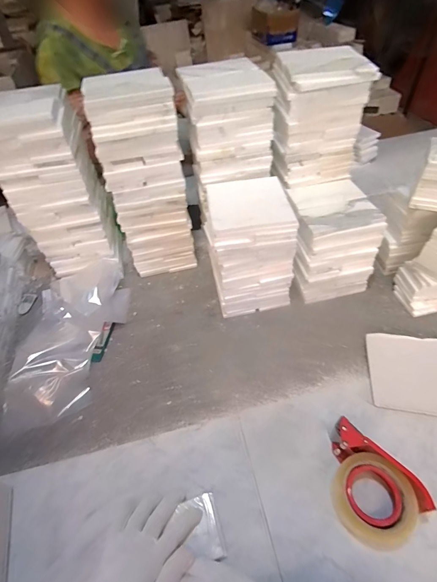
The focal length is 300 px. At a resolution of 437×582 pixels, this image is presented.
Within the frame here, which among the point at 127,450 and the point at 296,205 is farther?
the point at 296,205

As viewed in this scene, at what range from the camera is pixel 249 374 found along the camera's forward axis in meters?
0.598

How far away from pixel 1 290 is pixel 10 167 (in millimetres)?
288

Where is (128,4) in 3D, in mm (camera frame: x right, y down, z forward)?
(-265, -846, 898)

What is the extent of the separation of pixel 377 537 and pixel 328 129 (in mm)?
690

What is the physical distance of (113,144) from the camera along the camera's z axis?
0.557 metres

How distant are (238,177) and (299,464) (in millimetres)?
552

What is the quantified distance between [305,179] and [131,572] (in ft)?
2.437

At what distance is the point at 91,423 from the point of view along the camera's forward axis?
0.562 metres

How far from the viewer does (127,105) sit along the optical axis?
0.516m

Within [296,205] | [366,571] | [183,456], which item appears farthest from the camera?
[296,205]

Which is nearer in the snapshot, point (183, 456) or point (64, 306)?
point (183, 456)

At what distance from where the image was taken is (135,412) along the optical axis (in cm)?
56.5

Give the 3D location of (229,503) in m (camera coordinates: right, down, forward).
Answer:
(0.017, 0.319, 0.456)

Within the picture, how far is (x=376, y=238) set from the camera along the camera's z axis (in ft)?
2.006

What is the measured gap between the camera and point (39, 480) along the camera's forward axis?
497mm

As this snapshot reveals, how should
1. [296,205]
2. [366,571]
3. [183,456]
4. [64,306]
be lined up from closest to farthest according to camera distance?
[366,571]
[183,456]
[296,205]
[64,306]

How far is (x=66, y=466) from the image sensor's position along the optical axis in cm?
51.0

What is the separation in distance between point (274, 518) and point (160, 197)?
605 millimetres

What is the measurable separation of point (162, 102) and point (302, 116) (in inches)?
10.51

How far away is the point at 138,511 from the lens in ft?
1.440

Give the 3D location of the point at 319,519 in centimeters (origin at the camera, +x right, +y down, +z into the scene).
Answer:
(14.4, 32.5, 43.1)

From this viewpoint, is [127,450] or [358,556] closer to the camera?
[358,556]
